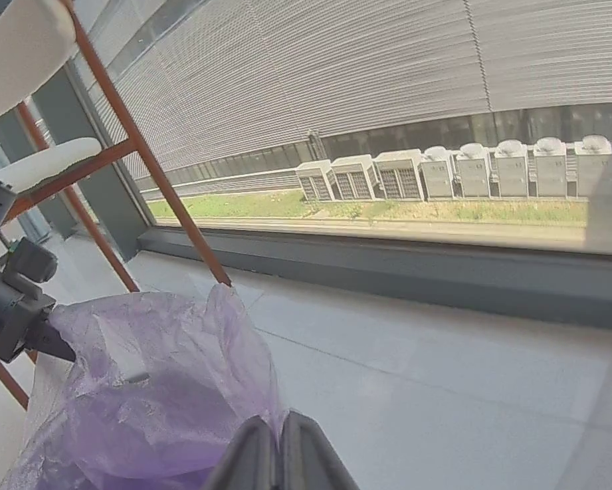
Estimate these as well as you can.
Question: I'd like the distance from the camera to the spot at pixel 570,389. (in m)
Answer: 0.305 m

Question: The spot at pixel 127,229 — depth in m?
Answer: 1.174 m

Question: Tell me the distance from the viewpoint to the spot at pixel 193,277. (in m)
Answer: 0.873 m

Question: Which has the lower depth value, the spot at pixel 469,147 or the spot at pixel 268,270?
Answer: the spot at pixel 469,147

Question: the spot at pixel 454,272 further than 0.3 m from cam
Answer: yes

